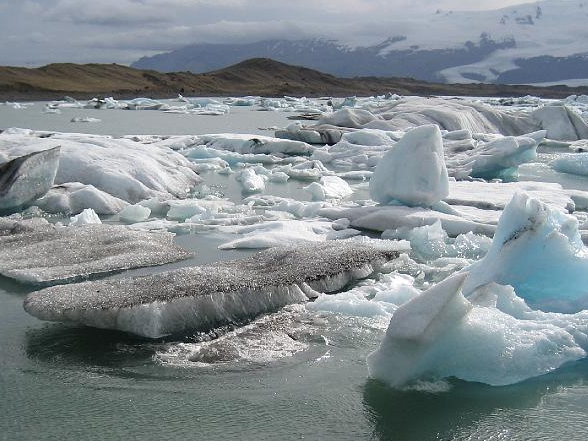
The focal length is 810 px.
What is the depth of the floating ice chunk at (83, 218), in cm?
930.5
